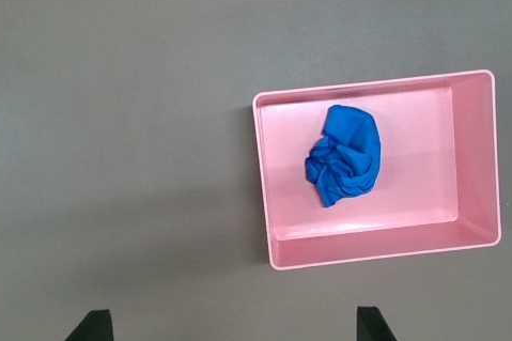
Input: Suppose the blue cloth at 343,163 gets bumped rightward in the photo. Does that move it toward the centre?
A: yes B: no
Output: B
Input: If the photo were rotated 360 degrees, which side would the blue cloth at 343,163 end up on, right or left?
A: left B: right
Output: B
